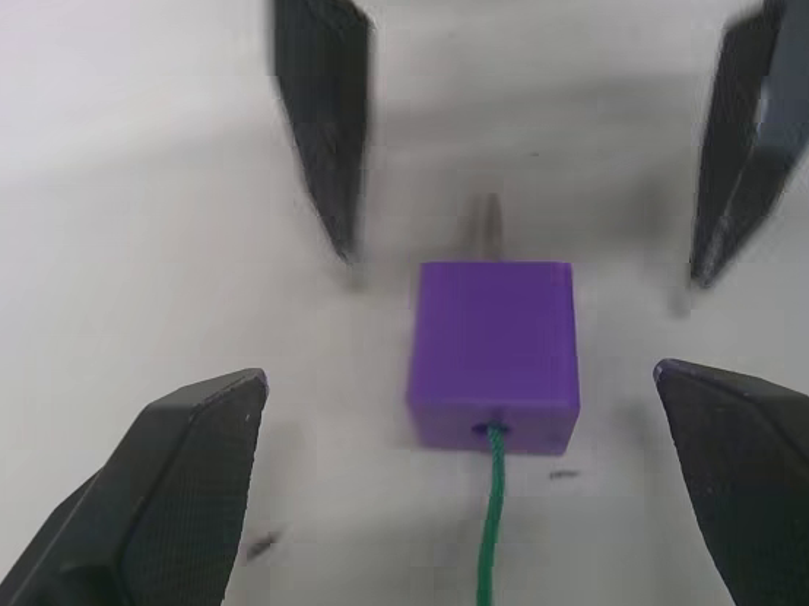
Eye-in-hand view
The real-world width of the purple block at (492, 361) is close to 2.7cm.
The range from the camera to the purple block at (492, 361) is 9.7cm.
